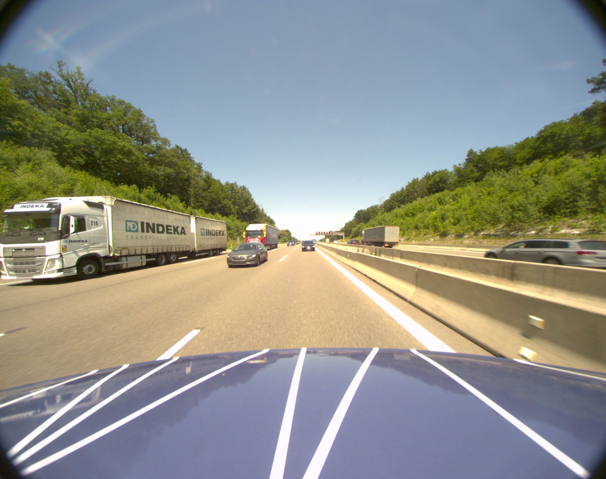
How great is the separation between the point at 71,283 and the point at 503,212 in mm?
50210

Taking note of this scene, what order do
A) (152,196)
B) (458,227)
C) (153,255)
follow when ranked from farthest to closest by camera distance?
(458,227) → (152,196) → (153,255)

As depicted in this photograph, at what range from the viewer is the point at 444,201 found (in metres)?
61.1

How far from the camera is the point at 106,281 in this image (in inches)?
389

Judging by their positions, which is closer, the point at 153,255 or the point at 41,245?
the point at 41,245

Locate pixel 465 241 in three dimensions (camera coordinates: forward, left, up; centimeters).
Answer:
(3904, -2953, 9)

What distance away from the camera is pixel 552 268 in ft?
28.8

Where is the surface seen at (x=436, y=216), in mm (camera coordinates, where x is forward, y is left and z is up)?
(58309, -36151, 6980)

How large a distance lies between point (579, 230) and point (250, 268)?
121 feet

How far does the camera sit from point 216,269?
13.1 m

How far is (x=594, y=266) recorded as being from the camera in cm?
752

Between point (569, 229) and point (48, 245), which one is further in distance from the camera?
point (569, 229)

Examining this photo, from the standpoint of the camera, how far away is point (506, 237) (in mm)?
33362

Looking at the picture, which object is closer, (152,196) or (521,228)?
(521,228)

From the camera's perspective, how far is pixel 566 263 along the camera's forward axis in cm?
832

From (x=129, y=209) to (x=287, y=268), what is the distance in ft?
31.4

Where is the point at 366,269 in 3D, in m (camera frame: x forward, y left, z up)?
(8.75, -2.58, -1.15)

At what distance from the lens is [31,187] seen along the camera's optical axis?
67.2ft

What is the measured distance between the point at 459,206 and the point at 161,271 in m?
59.4

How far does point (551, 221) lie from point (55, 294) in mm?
47005

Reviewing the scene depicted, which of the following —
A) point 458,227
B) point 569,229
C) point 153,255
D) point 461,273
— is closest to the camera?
point 461,273

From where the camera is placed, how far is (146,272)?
1254cm

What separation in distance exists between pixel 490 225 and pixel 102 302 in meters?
51.8
